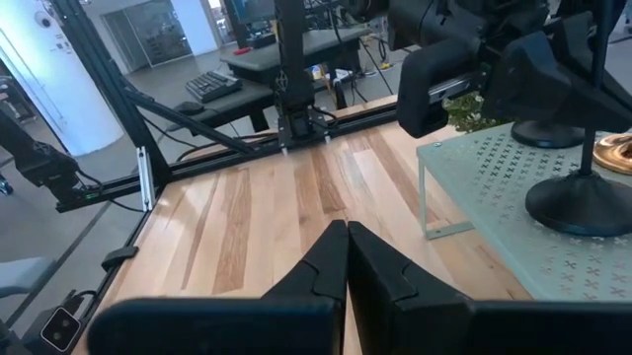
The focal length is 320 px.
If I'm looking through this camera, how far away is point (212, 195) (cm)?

About 66.4 centimetres.

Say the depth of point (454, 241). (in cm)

About 41.5 centimetres.

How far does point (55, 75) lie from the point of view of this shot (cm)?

About 320.8 centimetres.

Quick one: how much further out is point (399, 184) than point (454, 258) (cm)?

About 15.5 centimetres.

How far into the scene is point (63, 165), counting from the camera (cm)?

About 72.9 centimetres.

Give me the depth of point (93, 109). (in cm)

About 344.3 centimetres.

